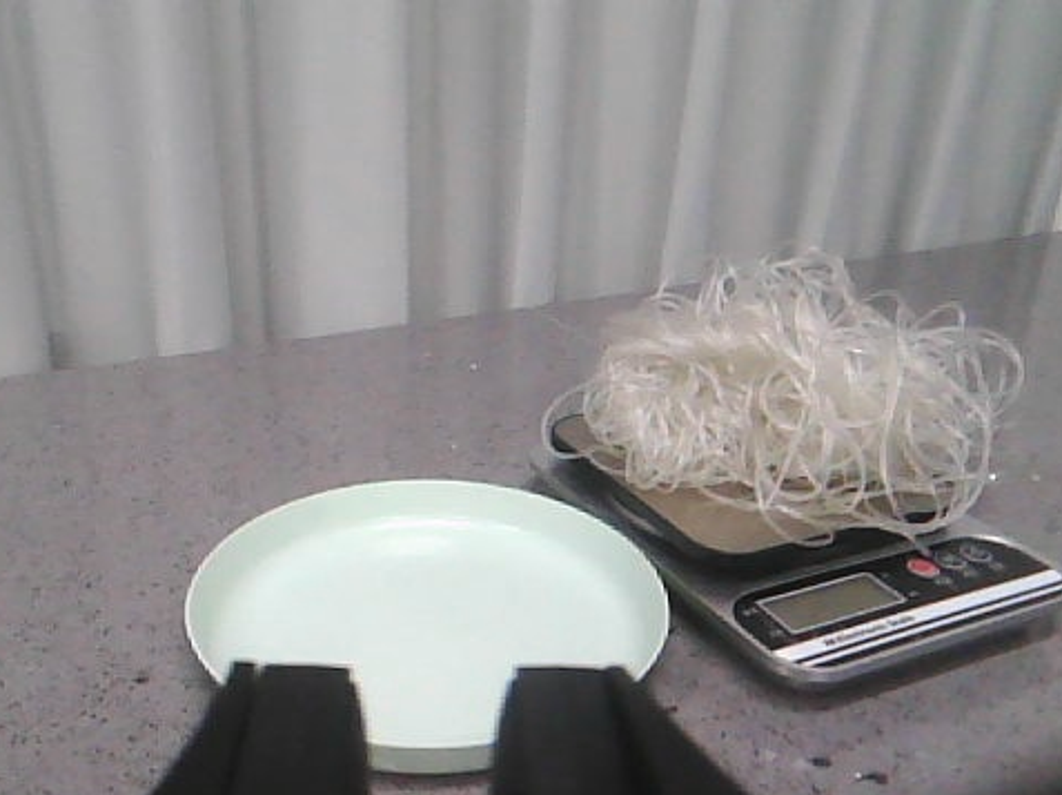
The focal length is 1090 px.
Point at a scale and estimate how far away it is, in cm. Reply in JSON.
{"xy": [858, 606], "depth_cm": 41.5}
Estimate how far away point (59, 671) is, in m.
0.41
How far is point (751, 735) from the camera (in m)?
0.38
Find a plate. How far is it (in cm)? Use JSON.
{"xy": [426, 584], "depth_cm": 45.7}
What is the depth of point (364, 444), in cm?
59.7
